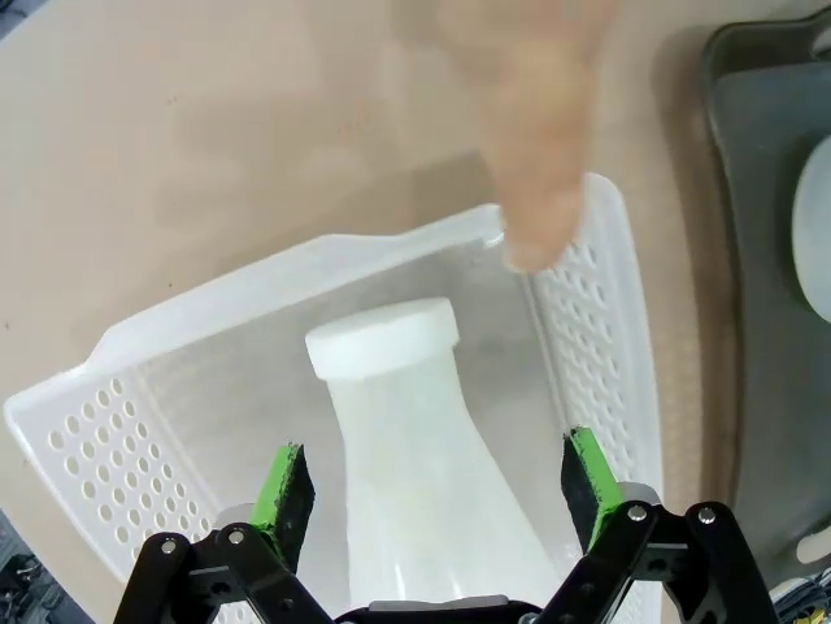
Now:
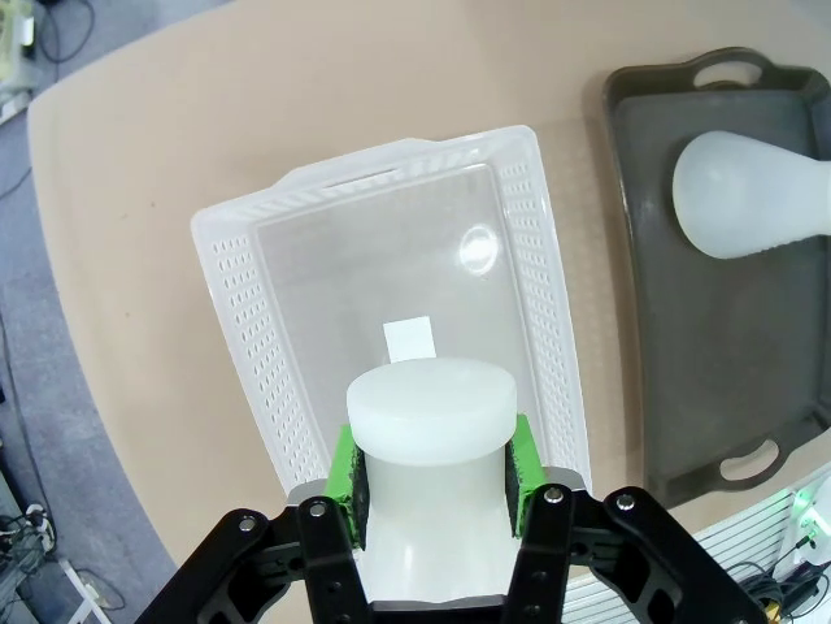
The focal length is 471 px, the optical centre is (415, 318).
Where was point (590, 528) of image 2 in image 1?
on the gripper
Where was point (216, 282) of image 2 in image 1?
[66, 498]
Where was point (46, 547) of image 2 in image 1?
hidden
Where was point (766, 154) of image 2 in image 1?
out of view
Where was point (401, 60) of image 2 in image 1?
[322, 31]
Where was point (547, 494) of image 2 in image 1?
on the gripper
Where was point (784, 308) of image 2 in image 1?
out of view
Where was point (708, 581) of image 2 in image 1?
on the gripper
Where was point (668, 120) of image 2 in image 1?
[781, 109]
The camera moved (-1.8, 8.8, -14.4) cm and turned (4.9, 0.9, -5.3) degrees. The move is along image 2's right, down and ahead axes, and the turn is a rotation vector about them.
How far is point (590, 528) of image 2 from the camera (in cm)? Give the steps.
Match in image 1: it moves with the camera, so can't triangulate
Estimated depth ≈ 9.9 cm
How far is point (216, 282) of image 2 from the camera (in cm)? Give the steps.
Match in image 1: (66, 498)
Lens distortion: too large to triangulate
Estimated depth ≈ 27.0 cm
